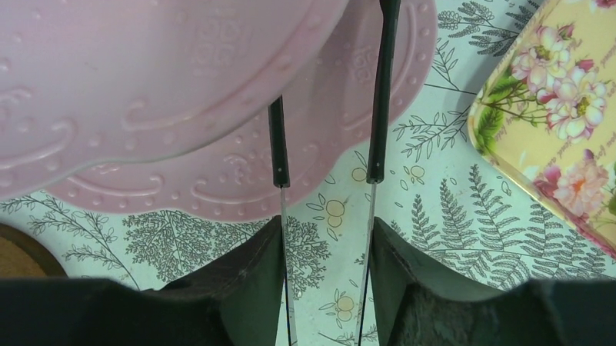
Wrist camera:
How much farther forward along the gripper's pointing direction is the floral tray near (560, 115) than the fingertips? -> 0.068 meters
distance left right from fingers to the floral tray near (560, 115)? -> 0.132 meters right
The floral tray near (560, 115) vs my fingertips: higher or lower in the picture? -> higher
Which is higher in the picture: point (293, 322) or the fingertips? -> the fingertips
